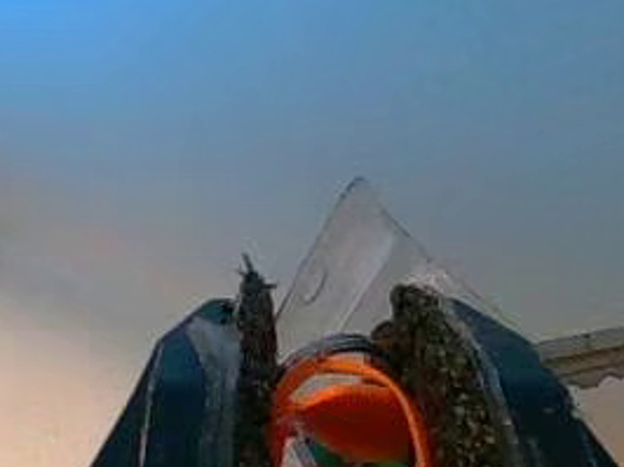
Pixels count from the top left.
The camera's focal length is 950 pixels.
The silver key near (592, 350): how much farther than the surface at (564, 404) in m? Digits only. -> 0.046
Given the surface at (188, 416) and the surface at (543, 5), return the one farther from the camera. -> surface at (543, 5)
distance from camera to the surface at (249, 327) in m? Digits only. -> 0.096
Tell me how far it is between the silver key near (592, 350) and the surface at (188, 416). Measure in m. Digits only. -> 0.068
What's the range from the camera to the surface at (449, 428) in m? Digits only. -> 0.087
what is distance between the surface at (118, 430) and the surface at (543, 5)
Measure in m. Digits only. -> 0.178
How far back from the lens is the surface at (118, 430) in m? Digits only. -> 0.082
What's the camera's distance to the surface at (421, 402) in m? Digits only. -> 0.095
